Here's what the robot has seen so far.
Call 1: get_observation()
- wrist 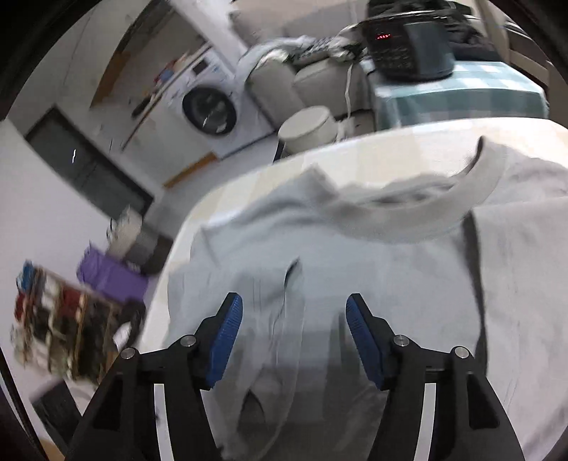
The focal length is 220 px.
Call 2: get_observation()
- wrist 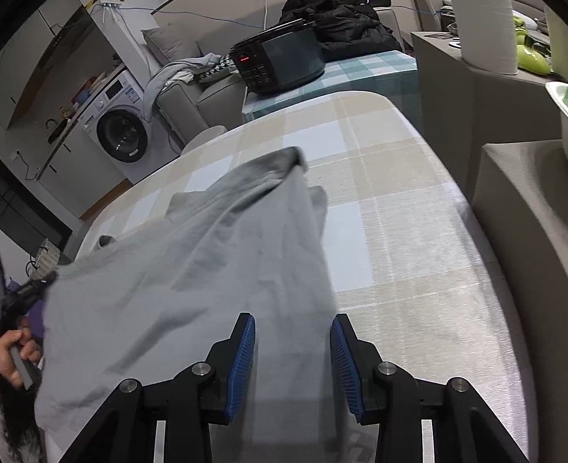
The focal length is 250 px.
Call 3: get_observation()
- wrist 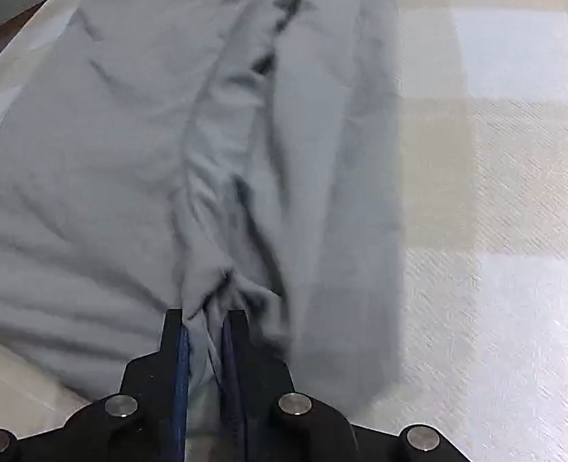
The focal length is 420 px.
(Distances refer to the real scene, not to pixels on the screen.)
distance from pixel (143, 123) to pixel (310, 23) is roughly 0.093 metres
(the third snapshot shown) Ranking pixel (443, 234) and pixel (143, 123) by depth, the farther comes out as pixel (143, 123).
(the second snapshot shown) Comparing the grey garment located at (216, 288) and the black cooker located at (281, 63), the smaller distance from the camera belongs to the grey garment.
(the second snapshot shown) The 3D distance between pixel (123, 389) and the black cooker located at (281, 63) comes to 0.819 metres.
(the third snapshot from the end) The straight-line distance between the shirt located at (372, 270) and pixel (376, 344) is 0.079 metres.
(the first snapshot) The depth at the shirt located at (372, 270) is 0.147 metres.
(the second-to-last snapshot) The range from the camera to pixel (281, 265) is 0.179 metres.
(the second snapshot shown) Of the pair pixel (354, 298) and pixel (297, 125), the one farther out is pixel (297, 125).
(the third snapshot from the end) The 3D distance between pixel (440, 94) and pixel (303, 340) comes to 0.635 metres.
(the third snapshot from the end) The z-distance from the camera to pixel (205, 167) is 2.096 metres.
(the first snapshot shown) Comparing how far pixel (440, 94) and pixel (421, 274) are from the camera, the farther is pixel (440, 94).
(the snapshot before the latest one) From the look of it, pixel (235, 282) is 0.186 metres from the camera.
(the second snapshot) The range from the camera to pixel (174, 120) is 1.359 metres.
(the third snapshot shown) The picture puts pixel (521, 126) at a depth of 0.142 metres.
